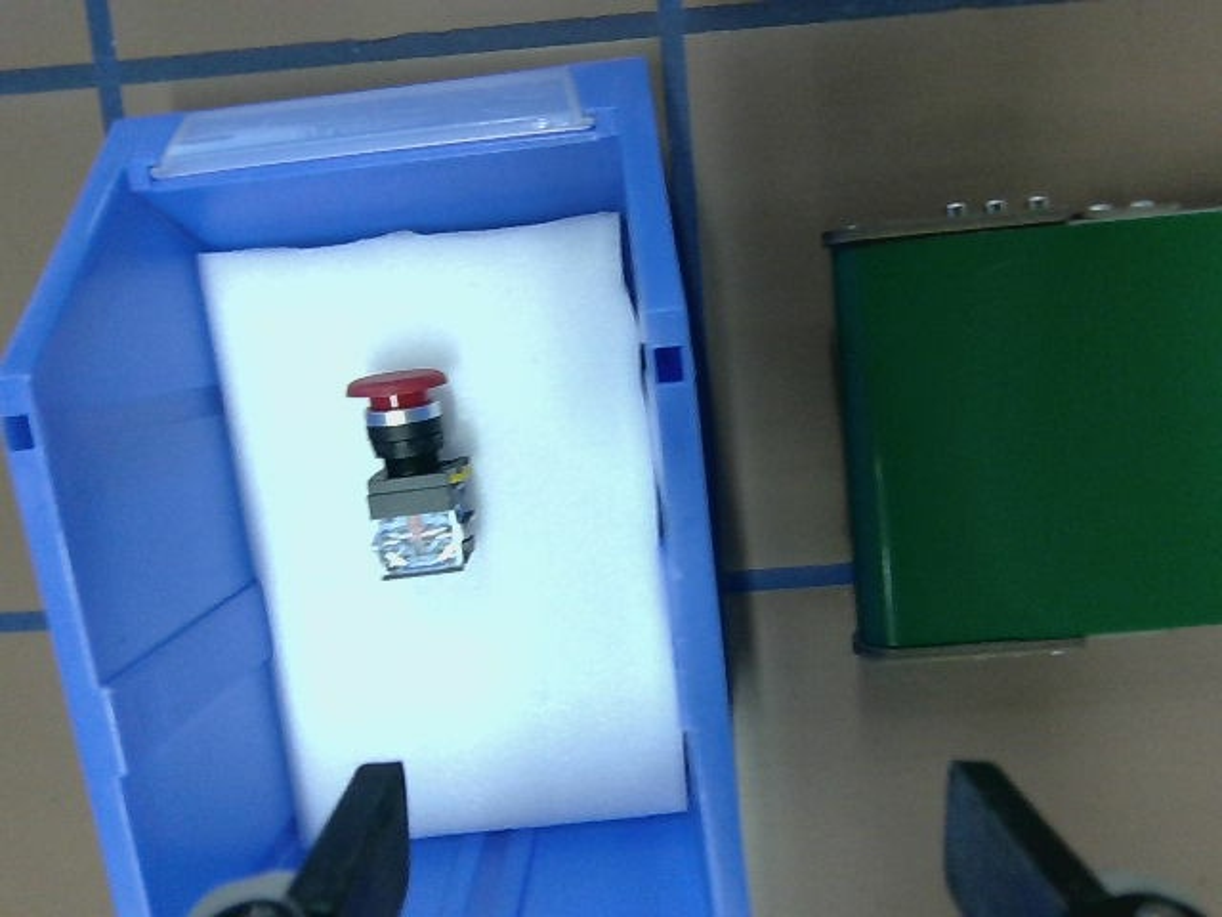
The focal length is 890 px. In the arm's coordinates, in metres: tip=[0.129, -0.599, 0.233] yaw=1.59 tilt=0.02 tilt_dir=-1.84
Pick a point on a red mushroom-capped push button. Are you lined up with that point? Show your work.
Red mushroom-capped push button: pixel (396, 390)
Spot straight below the gripper: (668, 621)
Offset right in the picture ≈ -0.097 m
Offset up in the picture ≈ 0.067 m
Picture right, in the arm's axes = (cos(yaw), sin(yaw)) = (cos(1.59), sin(1.59)) = (-0.019, 1.000)
Picture up, in the arm's axes = (-sin(yaw), cos(yaw)) = (-1.000, -0.019)
Move = offset right · picture right + offset up · picture up = -0.097 · (-0.019, 1.000) + 0.067 · (-1.000, -0.019) = (-0.065, -0.098) m
Target = tip + move = (0.129, -0.599) + (-0.065, -0.098) = (0.064, -0.697) m
Distance to move = √((-0.065)² + (-0.098)²) = 0.118 m
Lined up (within 0.02 m)? 0.118 ≥ 0.02, so no
